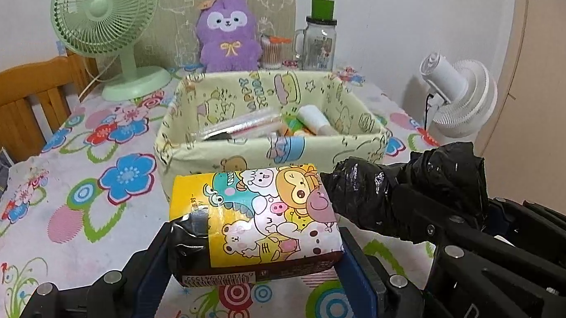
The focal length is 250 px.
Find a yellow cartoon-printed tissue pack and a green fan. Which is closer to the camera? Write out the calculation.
Yellow cartoon-printed tissue pack: pixel (257, 225), depth ≈ 10.4 cm
Green fan: pixel (106, 0), depth ≈ 31.5 cm
Depths: 10.4 < 31.5
Closer to the camera: yellow cartoon-printed tissue pack
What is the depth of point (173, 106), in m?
0.23
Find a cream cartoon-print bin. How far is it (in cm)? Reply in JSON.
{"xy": [204, 99], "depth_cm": 31.1}
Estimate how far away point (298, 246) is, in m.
0.10
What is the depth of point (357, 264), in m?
0.08
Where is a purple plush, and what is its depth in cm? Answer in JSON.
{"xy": [227, 26], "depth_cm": 50.4}
